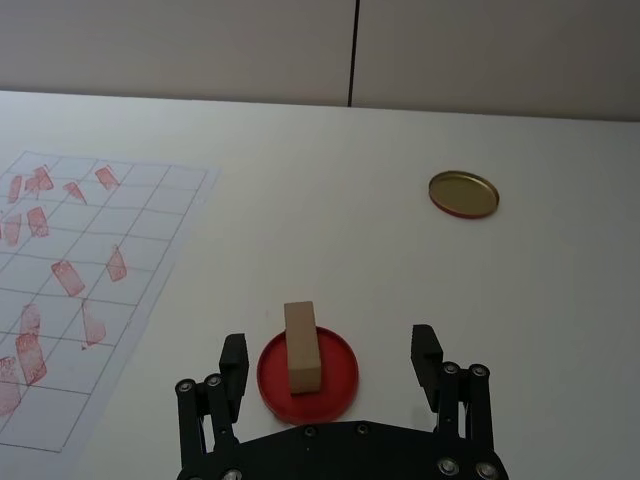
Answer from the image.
Query: whats closer to the camera the blocky wooden stamp at x=301, y=345 or the point at x=372, y=83
Result: the blocky wooden stamp at x=301, y=345
Query: Could you figure out which of the point at x=337, y=188 and the point at x=250, y=423 is farther away?
Result: the point at x=337, y=188
Query: How far is the point at x=313, y=206 from me, looking through this camera?
Result: 35.9 cm
Query: How far does the point at x=250, y=423 sit from the blocky wooden stamp at x=301, y=345?
Result: 6.0 cm
Query: Depth estimate for the point at x=554, y=322, please.
Result: 28.6 cm
Query: what depth is the point at x=61, y=351 at
Result: 26.5 cm
